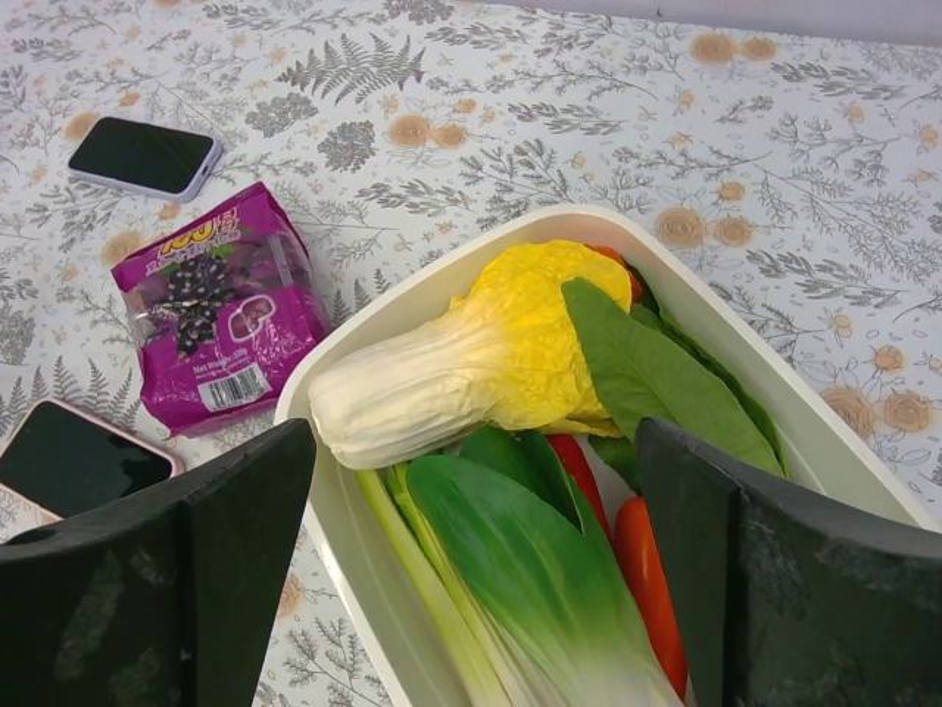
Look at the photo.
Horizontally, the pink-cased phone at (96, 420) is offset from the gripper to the left.
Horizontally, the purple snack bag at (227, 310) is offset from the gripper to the left.
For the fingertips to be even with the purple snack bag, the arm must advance 20.4cm.
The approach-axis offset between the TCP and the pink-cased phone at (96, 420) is 17.3cm.
